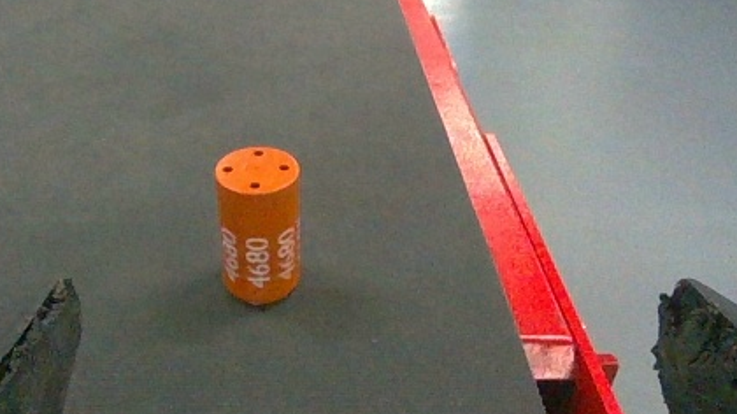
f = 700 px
Measured only along the gripper's pointing direction, how far away from the fingertips is the orange cap? Roughly is fine.
=> 216 millimetres.
How far to the side of the end effector does the orange cap lie? Roughly is fine.
=> Left by 34 millimetres.
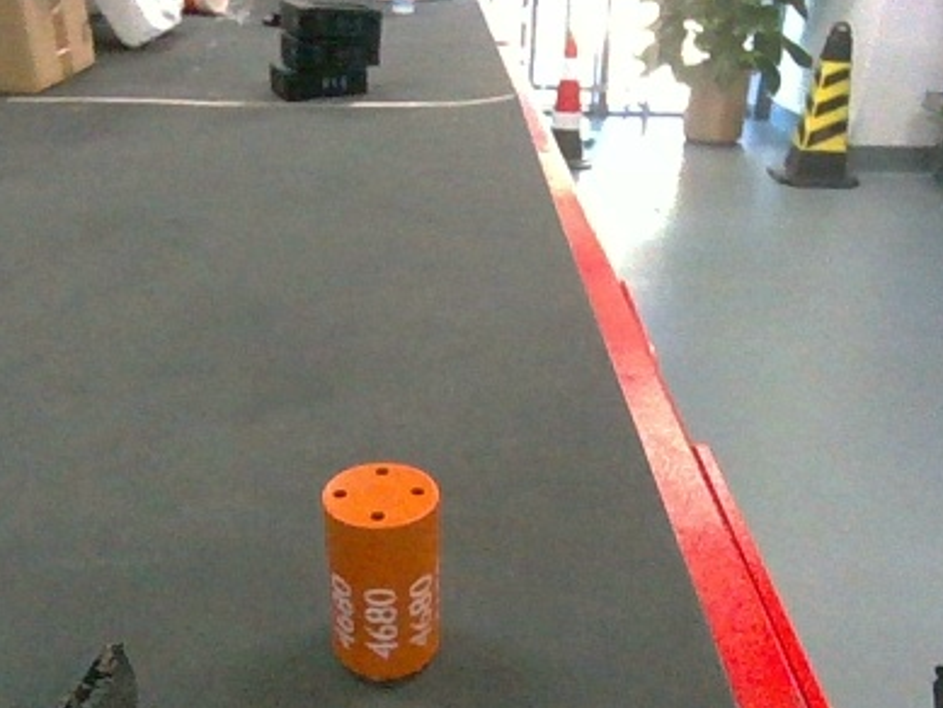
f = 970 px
Measured only along the gripper's pointing direction, how far away from the fingertips is the orange cap? Roughly is fine.
=> 215 millimetres.
How far to the side of the end effector does the orange cap lie? Roughly is fine.
=> Left by 34 millimetres.
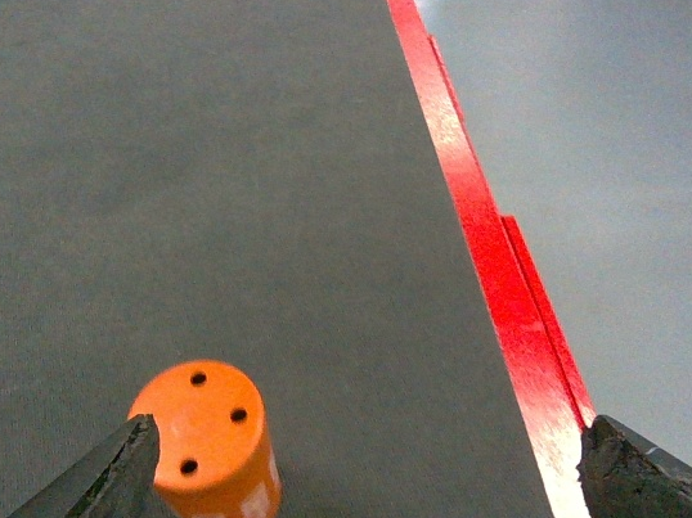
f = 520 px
Measured only along the gripper's pointing direction, how far away from the fingertips is the orange cap? Roughly is fine.
=> 40 millimetres.
How far to the side of the end effector does the orange cap lie? Roughly is fine.
=> Left by 43 millimetres.
